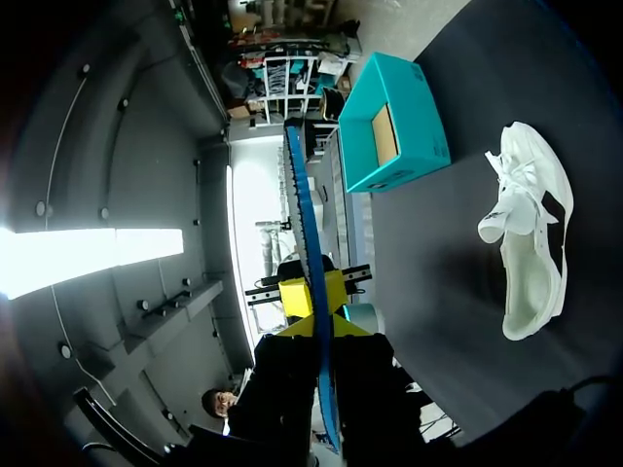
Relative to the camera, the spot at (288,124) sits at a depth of 155.5 in.
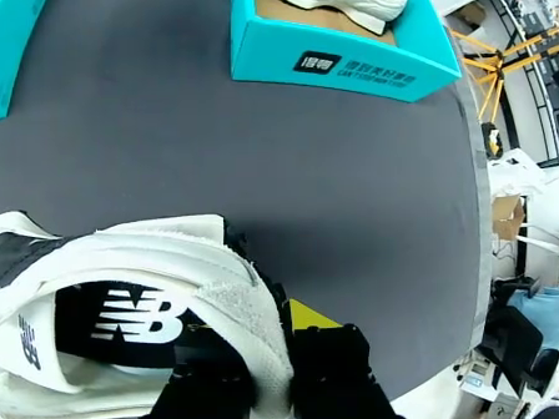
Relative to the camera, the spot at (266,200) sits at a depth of 14.5 in.
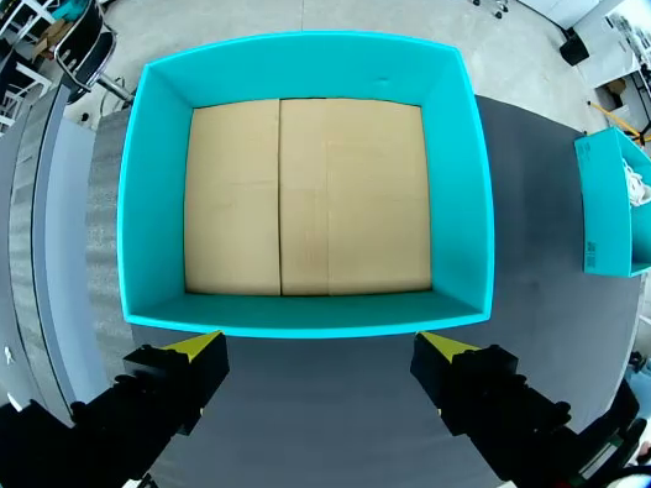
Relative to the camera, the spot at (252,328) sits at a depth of 8.3 in.
